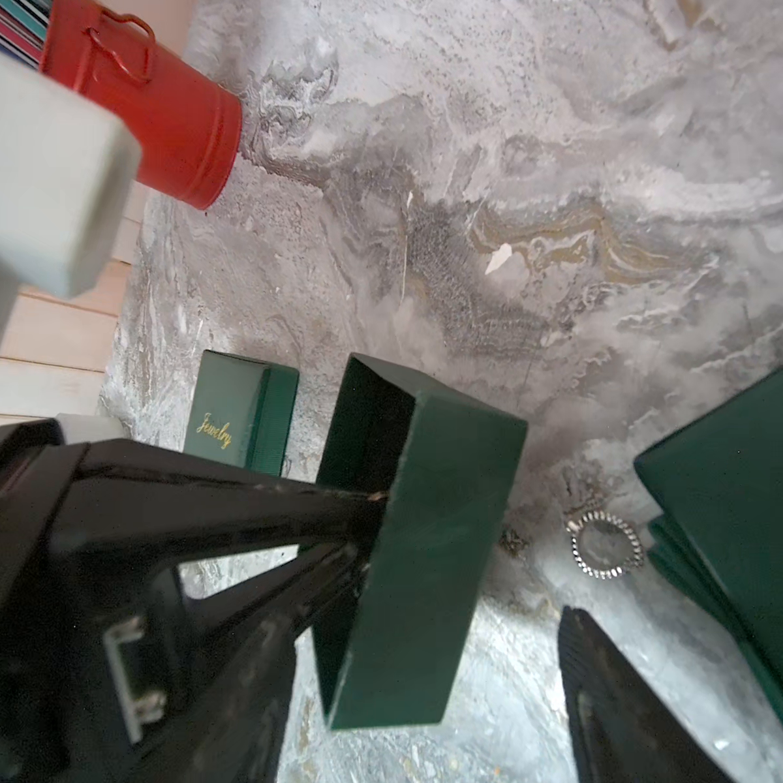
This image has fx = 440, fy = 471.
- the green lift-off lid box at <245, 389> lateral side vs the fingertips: left
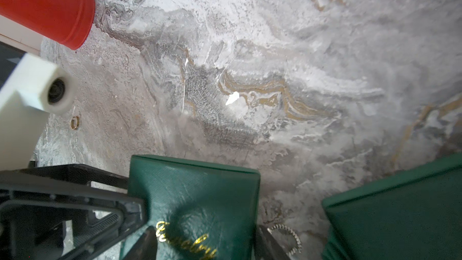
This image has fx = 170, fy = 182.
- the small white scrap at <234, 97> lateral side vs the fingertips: right
